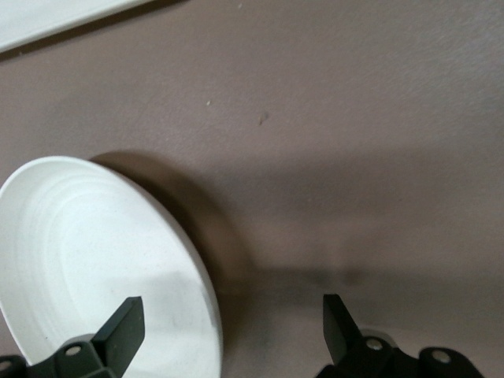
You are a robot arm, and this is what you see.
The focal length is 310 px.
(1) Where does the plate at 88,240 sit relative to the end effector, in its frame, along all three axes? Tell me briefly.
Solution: Move the gripper 10.8 cm to the left, 1.7 cm up and 5.7 cm forward.
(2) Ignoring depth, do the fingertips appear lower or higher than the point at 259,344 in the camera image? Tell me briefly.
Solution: The fingertips are higher in the camera image.
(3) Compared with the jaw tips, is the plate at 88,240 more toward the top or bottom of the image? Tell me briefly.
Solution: The plate at 88,240 is closer to the top edge than the jaw tips.
